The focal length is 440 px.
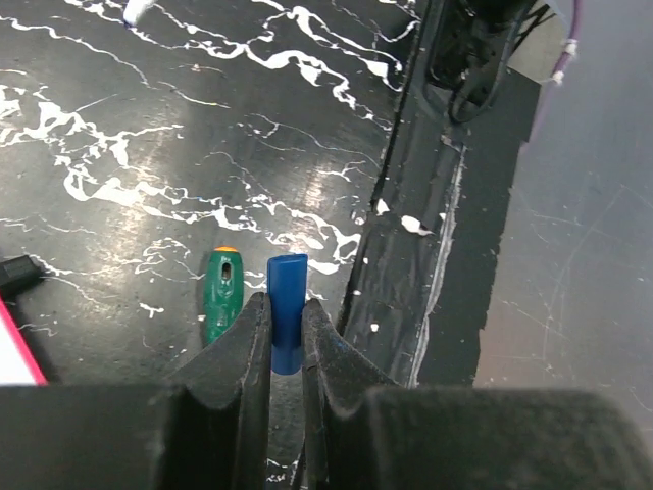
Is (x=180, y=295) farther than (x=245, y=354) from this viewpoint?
Yes

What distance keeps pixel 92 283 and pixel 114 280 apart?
0.014m

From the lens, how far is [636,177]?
46.1cm

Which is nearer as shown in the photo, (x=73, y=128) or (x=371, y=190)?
(x=73, y=128)

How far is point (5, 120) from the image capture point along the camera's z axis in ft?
0.916

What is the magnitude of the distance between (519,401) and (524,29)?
496mm

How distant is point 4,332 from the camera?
0.782 ft

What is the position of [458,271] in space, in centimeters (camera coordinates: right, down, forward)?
(11.0, 2.2, 37.7)

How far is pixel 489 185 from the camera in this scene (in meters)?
0.400

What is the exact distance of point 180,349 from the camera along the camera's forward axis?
0.296m

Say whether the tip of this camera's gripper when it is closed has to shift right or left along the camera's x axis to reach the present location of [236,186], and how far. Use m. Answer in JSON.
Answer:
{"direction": "left", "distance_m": 0.054}

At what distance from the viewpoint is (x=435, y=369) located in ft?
1.169

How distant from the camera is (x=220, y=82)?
0.333 meters

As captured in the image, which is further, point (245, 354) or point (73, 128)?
point (73, 128)

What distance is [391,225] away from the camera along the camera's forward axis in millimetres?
365

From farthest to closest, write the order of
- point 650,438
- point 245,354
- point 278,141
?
point 650,438, point 278,141, point 245,354

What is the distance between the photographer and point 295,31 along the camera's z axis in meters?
0.360

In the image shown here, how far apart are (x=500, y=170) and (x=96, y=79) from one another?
0.340m

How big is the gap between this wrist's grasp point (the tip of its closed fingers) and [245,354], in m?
0.060

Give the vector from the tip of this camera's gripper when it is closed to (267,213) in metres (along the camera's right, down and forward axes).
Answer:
(-0.031, -0.043, 0.182)

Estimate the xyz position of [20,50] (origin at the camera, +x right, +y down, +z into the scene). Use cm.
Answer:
(-21.2, -13.5, 28.9)

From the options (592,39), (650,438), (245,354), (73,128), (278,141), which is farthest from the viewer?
(592,39)

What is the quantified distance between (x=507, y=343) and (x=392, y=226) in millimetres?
141

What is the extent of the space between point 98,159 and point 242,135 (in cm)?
10.4

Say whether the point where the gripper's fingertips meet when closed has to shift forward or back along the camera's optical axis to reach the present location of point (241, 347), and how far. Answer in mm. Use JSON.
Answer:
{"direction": "back", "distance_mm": 56}

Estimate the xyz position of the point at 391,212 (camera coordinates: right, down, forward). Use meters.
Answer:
(0.052, -0.026, 0.366)

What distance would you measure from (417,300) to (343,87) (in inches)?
7.27
